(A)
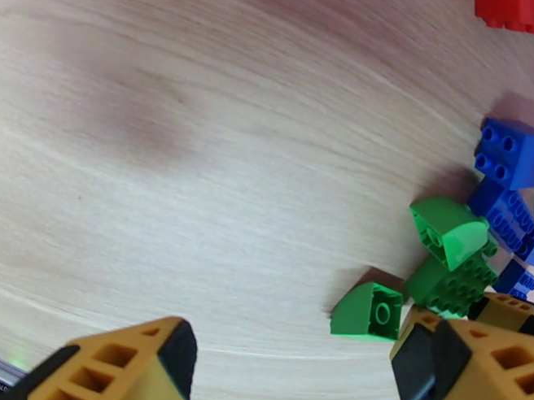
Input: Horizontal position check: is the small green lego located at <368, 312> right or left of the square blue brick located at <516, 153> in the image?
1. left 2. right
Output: 1
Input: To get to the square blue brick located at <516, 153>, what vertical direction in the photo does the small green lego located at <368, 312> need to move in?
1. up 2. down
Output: 1
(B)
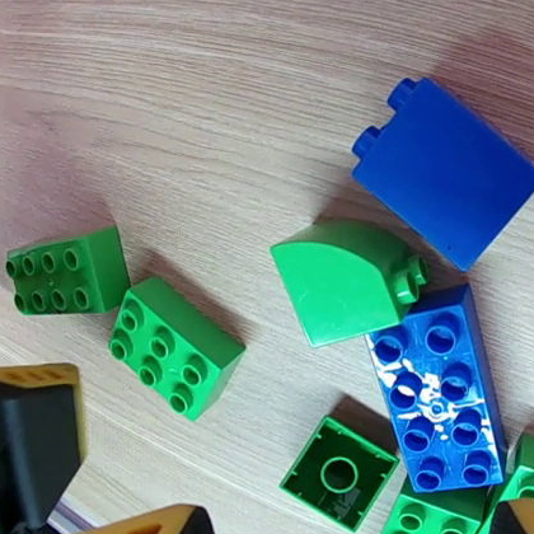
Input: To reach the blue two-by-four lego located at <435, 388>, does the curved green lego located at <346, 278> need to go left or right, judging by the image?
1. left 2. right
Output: 2
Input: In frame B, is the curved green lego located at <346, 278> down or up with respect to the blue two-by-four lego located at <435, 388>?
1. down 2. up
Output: 2
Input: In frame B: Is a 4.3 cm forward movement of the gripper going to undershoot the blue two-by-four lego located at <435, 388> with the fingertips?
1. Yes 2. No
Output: 1
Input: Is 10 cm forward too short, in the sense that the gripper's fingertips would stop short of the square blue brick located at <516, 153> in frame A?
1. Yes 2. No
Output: 2
